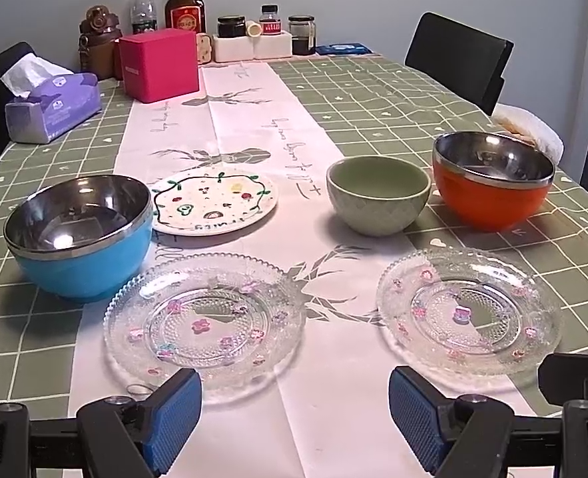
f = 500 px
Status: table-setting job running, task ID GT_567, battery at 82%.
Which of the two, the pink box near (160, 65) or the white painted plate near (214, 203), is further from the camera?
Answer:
the pink box
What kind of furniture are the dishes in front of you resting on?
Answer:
A table with a cloth and runner.
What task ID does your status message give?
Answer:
GT_567
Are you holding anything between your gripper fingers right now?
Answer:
No, nothing.
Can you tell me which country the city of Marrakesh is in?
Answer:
Marrakesh is in Morocco.
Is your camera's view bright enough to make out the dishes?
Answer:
Yes, the scene is lit well enough to see the dishes clearly.
